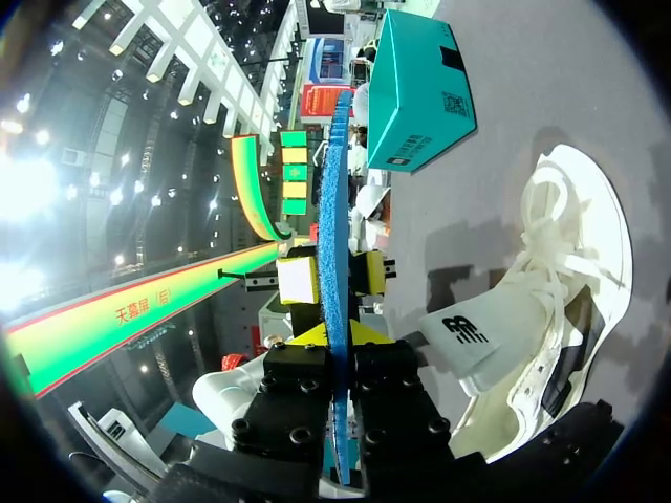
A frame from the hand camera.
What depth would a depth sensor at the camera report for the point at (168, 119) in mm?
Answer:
3914
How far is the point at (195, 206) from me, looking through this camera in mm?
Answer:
5595
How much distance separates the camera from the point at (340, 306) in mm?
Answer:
77
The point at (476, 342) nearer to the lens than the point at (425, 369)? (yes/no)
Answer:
Yes.
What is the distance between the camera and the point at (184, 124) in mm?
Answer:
4497
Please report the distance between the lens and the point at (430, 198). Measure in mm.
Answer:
499
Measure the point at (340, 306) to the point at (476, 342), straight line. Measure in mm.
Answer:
66
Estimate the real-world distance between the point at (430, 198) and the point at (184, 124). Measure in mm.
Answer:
6867
